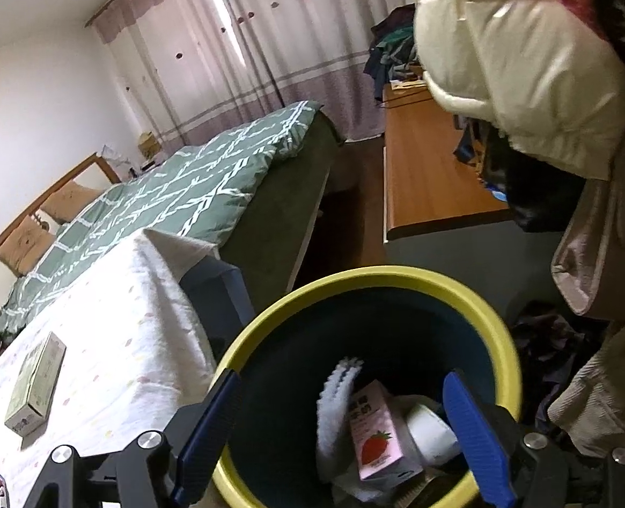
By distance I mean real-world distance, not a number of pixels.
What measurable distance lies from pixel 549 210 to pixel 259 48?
2.966m

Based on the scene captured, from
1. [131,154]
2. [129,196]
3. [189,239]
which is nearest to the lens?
[189,239]

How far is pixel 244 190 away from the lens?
105.5 cm

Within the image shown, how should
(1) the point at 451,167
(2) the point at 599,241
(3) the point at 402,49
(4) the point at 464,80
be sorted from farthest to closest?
(3) the point at 402,49, (1) the point at 451,167, (4) the point at 464,80, (2) the point at 599,241

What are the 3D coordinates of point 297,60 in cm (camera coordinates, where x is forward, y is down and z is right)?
(255.0, -171.1, -16.6)

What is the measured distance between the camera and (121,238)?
1.316 meters

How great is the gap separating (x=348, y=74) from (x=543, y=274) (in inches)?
100.95

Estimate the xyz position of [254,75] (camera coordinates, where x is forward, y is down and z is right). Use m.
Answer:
(2.676, -1.639, -0.554)

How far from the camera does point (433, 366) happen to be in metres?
0.306

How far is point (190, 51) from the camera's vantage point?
2.594 metres

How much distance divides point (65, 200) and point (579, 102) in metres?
3.056

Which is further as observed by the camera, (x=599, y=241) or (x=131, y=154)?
(x=131, y=154)

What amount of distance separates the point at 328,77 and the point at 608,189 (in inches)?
111.91

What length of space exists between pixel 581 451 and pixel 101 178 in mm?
3580

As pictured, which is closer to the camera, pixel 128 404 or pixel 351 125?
pixel 128 404

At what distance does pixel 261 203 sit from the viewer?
1122mm

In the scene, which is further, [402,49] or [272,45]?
[272,45]

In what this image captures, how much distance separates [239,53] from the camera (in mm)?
2576

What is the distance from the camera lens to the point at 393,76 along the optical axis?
177.3cm

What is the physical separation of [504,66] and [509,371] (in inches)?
8.17

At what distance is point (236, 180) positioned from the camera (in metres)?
1.092

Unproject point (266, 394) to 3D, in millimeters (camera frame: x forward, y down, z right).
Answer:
(294, 133, -46)

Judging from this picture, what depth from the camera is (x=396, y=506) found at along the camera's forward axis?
25.2 cm
